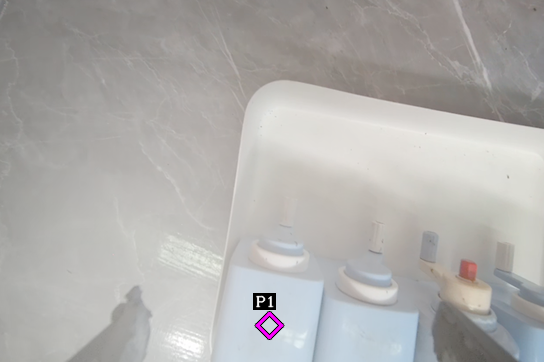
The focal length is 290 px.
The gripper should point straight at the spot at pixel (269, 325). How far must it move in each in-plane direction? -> left by 0.013 metres / down by 0.054 metres
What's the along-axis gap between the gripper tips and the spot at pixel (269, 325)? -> 0.035 metres
